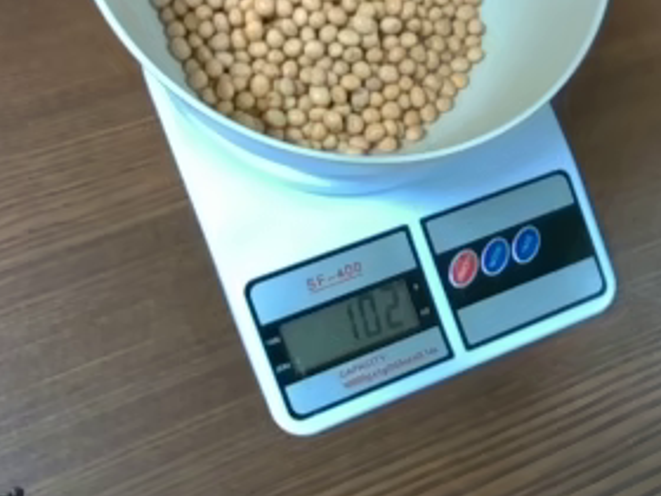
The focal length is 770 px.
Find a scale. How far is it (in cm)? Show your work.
Pixel: (397, 282)
Opposite edges: (215, 261), (560, 134)
Size in pixels = √((560 - 215)² + (261 - 134)²) = 368 px
True size ≈ 14.9 cm
Distance from the camera = focal length × true size / size in pixels = 770 × 14.9 / 368 = 31.2 cm
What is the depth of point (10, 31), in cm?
30.2
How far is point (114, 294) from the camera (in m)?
0.294
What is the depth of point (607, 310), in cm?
33.5
